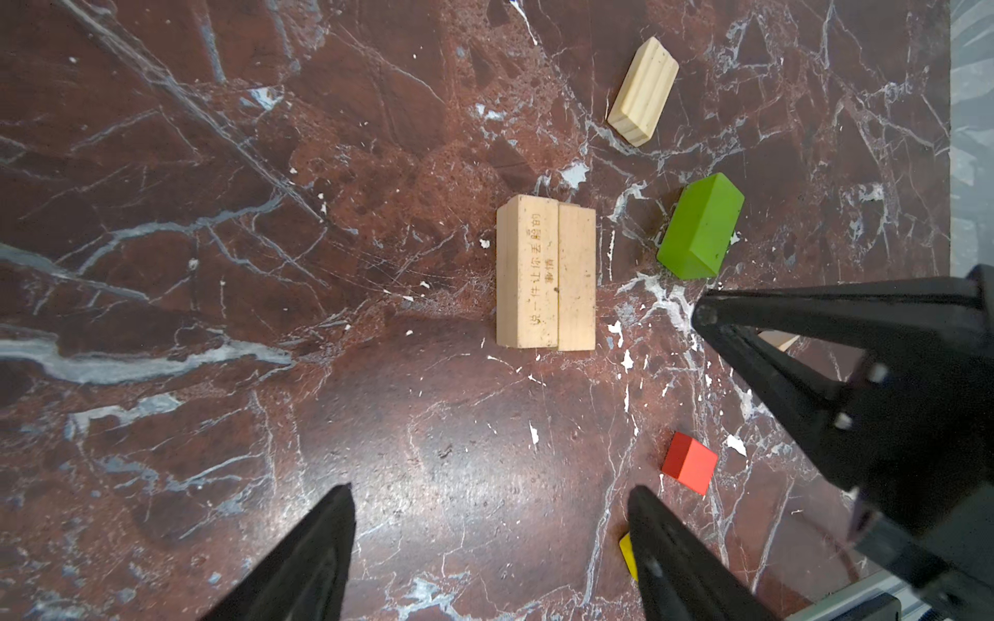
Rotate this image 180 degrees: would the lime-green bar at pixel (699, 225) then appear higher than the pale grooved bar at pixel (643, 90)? Yes
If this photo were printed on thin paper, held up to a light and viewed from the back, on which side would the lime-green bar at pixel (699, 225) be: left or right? Left
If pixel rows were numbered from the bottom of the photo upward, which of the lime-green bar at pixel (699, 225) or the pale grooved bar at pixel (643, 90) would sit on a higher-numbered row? The pale grooved bar
